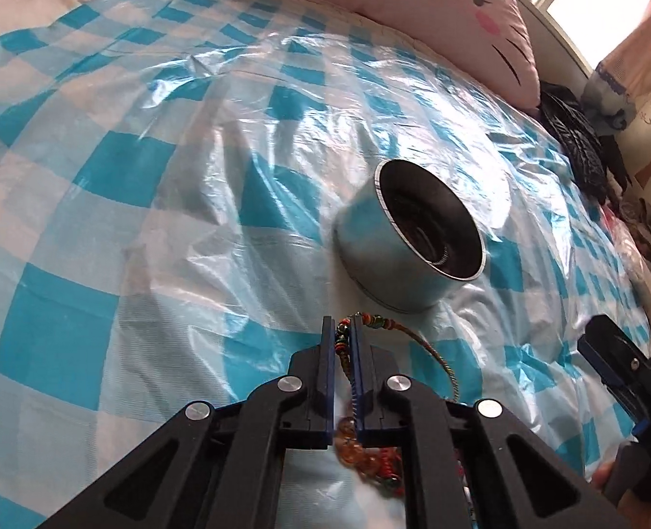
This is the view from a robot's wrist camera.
> Is the surface at x=152, y=122 nearer than 0.07 m to the camera or not? Reply YES or NO.
NO
> What's the as-the-crow-flies distance from the surface at x=566, y=393 to the surface at x=464, y=179?
0.255 m
> Tell me which of the surface at x=464, y=179 and the surface at x=250, y=419 sits nearer to the lens.
the surface at x=250, y=419
> Can you tell me which is farther away, the surface at x=539, y=128 or the surface at x=566, y=393?
the surface at x=539, y=128
> Depth of the surface at x=418, y=124 from the viewer?
0.343 m
> Does the gap between the lens and the surface at x=428, y=188 exceed 0.5 m? Reply YES or NO.
NO
